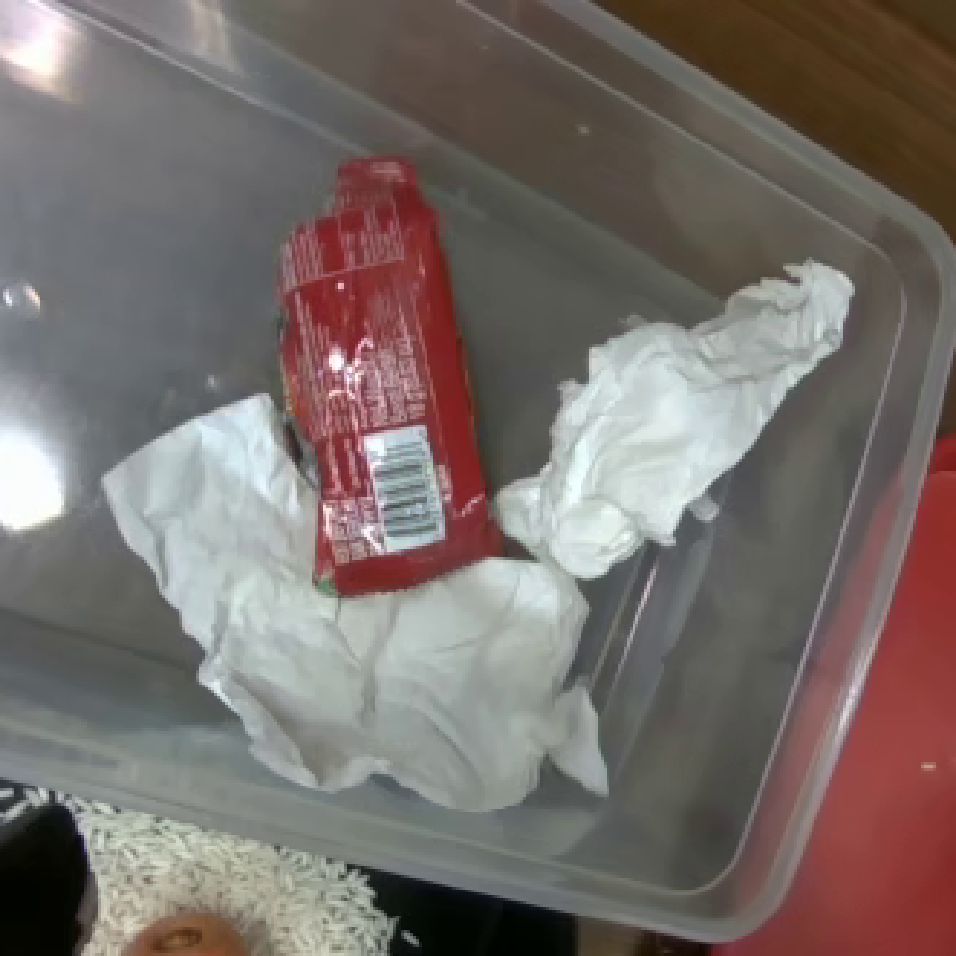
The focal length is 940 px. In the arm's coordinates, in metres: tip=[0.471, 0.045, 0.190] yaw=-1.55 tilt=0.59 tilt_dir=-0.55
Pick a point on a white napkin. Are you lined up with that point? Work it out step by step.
White napkin: pixel (397, 683)
Spot straight below the gripper: (335, 670)
Error right in the picture ≈ 0.019 m
Error up in the picture ≈ -0.005 m
Picture right, in the arm's axes = (cos(yaw), sin(yaw)) = (cos(-1.55), sin(-1.55)) = (0.021, -1.000)
Picture up, in the arm's axes = (-sin(yaw), cos(yaw)) = (1.000, 0.021)
Move = error right * picture right + error up * picture up = 0.019 * (0.021, -1.000) + (-0.005) * (1.000, 0.021) = (-0.005, -0.019) m
Goal = tip + move = (0.471, 0.045) + (-0.005, -0.019) = (0.466, 0.026) m
Distance to move = sqrt((-0.005)^2 + (-0.019)^2) = 0.01965 m
Lined up (within 0.02 m)? 0.01965 < 0.02, so yes
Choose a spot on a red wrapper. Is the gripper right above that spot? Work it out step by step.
Red wrapper: pixel (371, 350)
Spot straight below the gripper: (335, 670)
Error right in the picture ≈ 0.008 m
Error up in the picture ≈ 0.084 m
Picture right, in the arm's axes = (cos(yaw), sin(yaw)) = (cos(-1.55), sin(-1.55)) = (0.021, -1.000)
Picture up, in the arm's axes = (-sin(yaw), cos(yaw)) = (1.000, 0.021)
Move = error right * picture right + error up * picture up = 0.008 * (0.021, -1.000) + 0.084 * (1.000, 0.021) = (0.084, -0.006) m
Goal = tip + move = (0.471, 0.045) + (0.084, -0.006) = (0.555, 0.039) m
Distance to move = sqrt(0.084^2 + (-0.006)^2) = 0.084 m
Lined up (within 0.02 m)? 0.084 >= 0.02, so no
